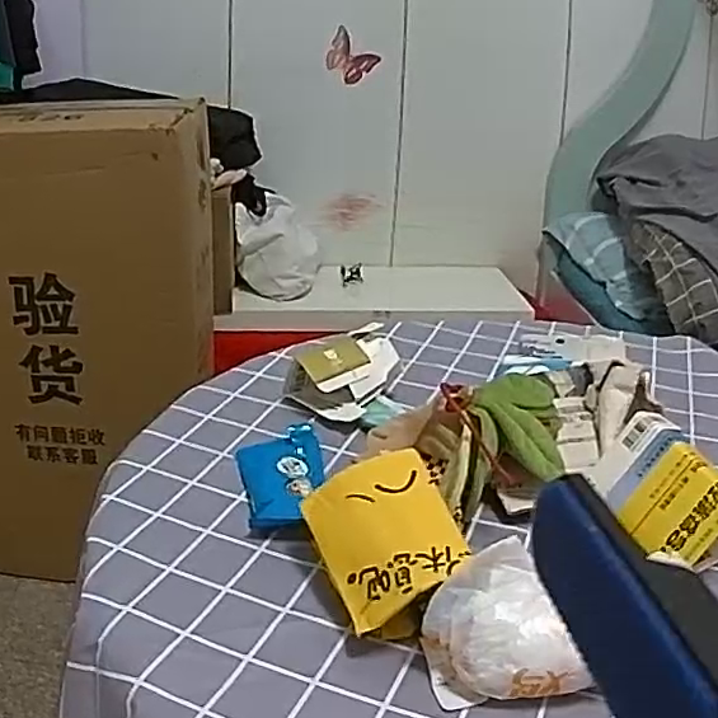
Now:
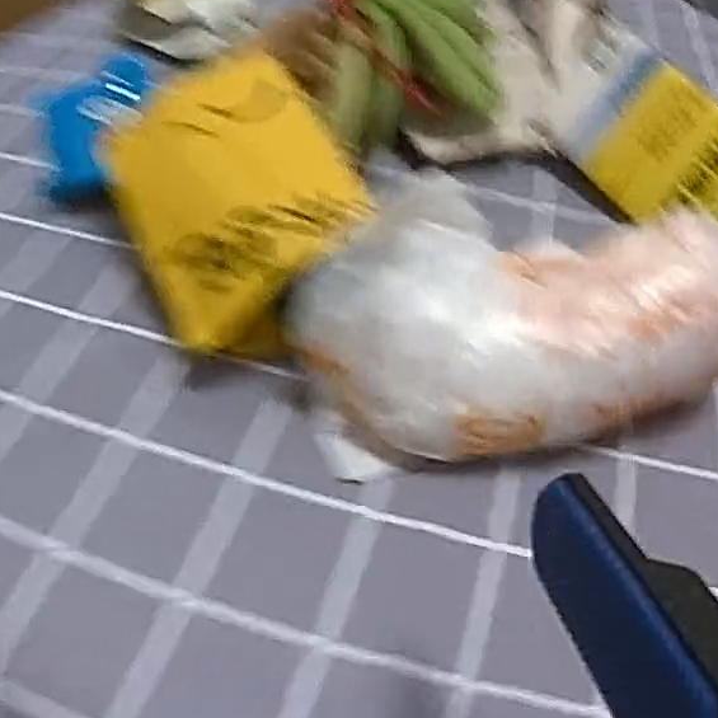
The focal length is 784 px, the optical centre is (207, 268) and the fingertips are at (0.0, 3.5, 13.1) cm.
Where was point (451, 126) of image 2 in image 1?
[525, 489]
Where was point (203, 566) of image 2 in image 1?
out of view
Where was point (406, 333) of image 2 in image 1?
[486, 628]
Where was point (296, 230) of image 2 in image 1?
[426, 567]
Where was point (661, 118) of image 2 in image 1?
[668, 481]
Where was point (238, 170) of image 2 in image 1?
[390, 527]
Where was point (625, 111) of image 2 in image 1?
[644, 475]
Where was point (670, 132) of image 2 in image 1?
[673, 491]
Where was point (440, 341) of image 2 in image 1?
[505, 632]
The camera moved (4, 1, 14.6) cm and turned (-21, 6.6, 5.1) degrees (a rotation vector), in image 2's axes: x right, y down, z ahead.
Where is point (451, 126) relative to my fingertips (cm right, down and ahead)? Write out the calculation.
Match in image 1: (525, 489)
Lens distortion: too large to triangulate
Depth by eye ~ 29.9 cm
Right of the camera ~ 9.8 cm
Down from the camera ~ -5.7 cm
Offset = (right, down, depth) - fingertips = (9.8, -5.7, 29.9) - (0.0, 3.5, 13.1) = (9.8, -9.2, 16.8) cm
Would the fingertips close on that exact spot? no
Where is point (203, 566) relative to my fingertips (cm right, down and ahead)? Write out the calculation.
Match in image 1: out of view, so can't triangulate
Depth by eye ~ 17.3 cm
Right of the camera ~ -0.1 cm
Down from the camera ~ 6.9 cm
Offset = (right, down, depth) - fingertips = (-0.1, 6.9, 17.3) - (0.0, 3.5, 13.1) = (-0.1, 3.4, 4.2) cm
Would the fingertips close on that exact spot? no
